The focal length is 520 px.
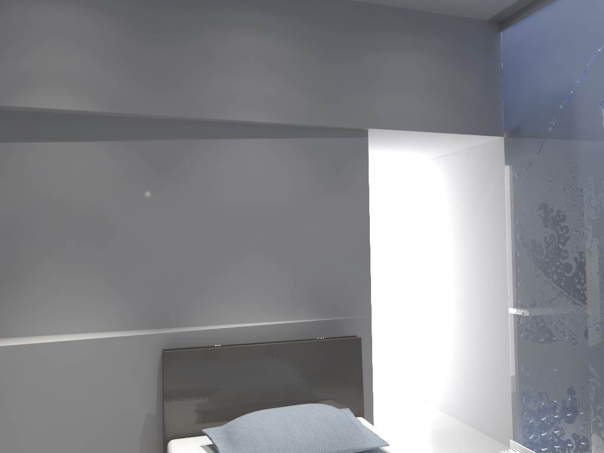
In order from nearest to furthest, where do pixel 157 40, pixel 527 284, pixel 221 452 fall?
pixel 221 452
pixel 157 40
pixel 527 284

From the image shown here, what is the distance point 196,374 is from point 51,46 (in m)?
1.74

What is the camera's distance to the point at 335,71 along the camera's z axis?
9.89ft

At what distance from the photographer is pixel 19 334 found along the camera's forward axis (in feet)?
8.28

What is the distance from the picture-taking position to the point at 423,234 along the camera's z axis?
14.3 ft

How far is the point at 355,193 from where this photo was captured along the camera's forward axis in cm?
307

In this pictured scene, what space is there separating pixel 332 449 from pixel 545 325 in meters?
1.58

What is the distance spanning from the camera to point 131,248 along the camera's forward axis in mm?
2688

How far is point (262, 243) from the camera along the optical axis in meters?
2.89

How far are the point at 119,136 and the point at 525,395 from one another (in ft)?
9.12

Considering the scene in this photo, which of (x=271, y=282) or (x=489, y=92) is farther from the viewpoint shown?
(x=489, y=92)

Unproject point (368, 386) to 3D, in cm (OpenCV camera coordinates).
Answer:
(39, 93, 304)

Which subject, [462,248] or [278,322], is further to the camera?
[462,248]

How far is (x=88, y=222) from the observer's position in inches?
104

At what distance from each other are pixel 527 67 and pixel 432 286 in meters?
1.84

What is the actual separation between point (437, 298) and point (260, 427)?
92.5 inches

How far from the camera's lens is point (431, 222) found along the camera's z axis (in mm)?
4243

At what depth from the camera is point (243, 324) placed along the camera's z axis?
9.30ft

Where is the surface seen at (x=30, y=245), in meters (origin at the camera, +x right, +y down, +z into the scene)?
(-1.33, 0.09, 2.55)

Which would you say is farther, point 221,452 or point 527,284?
point 527,284

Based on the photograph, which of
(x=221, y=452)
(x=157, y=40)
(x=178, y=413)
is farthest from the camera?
(x=157, y=40)

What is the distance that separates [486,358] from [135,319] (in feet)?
7.66

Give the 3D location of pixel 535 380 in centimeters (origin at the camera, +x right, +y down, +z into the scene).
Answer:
(138, 91, 310)
